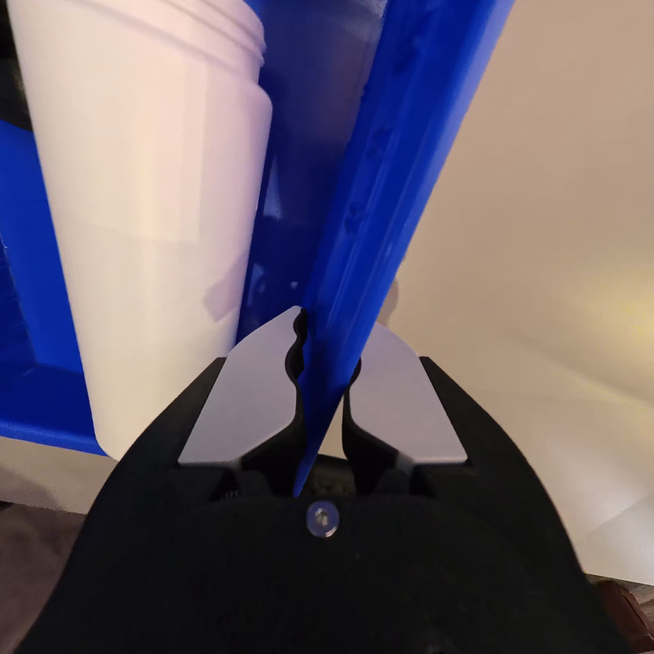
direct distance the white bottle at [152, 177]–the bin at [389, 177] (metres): 0.074
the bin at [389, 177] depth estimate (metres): 0.079
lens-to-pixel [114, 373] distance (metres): 0.124
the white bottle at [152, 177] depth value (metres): 0.087
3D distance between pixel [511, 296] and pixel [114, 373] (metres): 0.225
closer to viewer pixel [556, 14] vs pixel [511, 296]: pixel [556, 14]
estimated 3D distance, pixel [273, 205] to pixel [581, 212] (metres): 0.171
